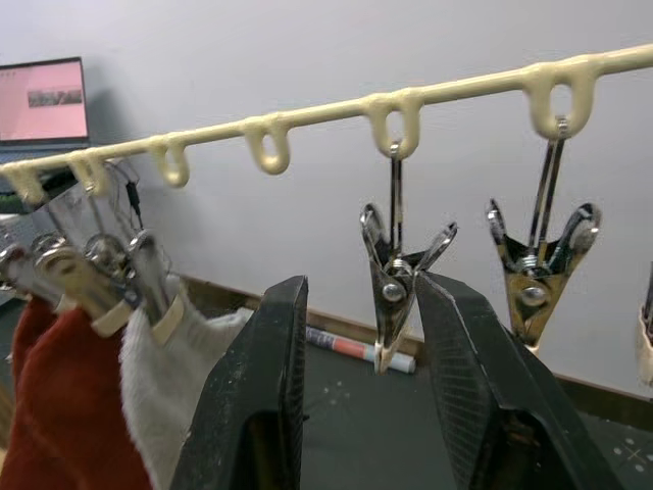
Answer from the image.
- the spot at column 441, row 89 z distance from camera (inches): 5.6
- distance between the spot at column 211, row 418 and the spot at column 536, row 107 (inches): 5.5
- camera-to-spot at column 204, row 427 distance (inches): 2.4
- measured distance the spot at column 441, row 89 to the spot at column 204, row 427 (inches): 5.1
- the spot at column 510, row 355 ↔ the spot at column 494, row 474 distance (inches): 0.8
- depth offset the spot at column 536, row 107 relative to the spot at column 494, row 474 (inches): 2.8
- lens-to-spot at column 211, row 418 distance (inches): 2.4
- the spot at column 510, row 355 range from camera (inches): 2.6
